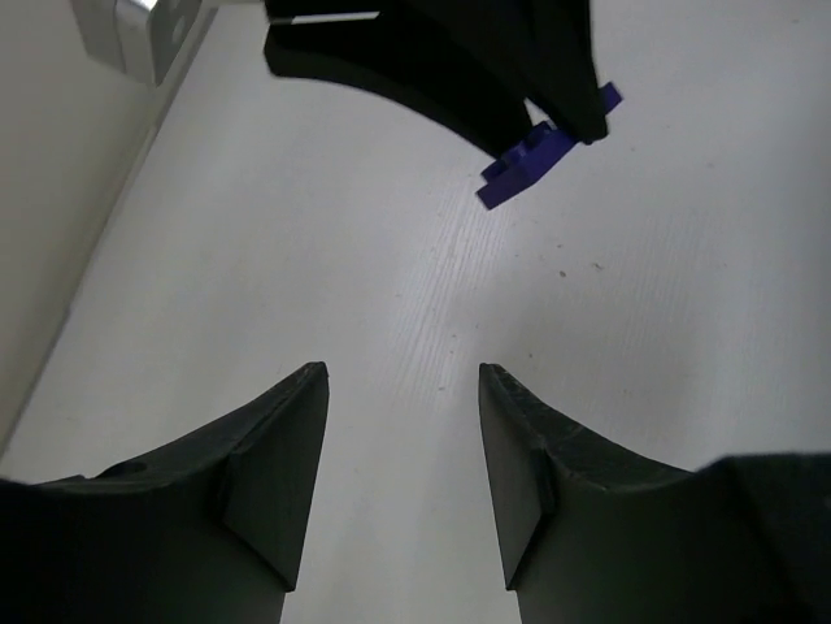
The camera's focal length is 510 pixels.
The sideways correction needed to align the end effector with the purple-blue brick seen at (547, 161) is 5.2 centimetres to the right.
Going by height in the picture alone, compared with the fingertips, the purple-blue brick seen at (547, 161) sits higher.
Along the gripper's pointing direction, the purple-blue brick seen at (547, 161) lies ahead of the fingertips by 7.6 centimetres.
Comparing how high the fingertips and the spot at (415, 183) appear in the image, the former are lower.
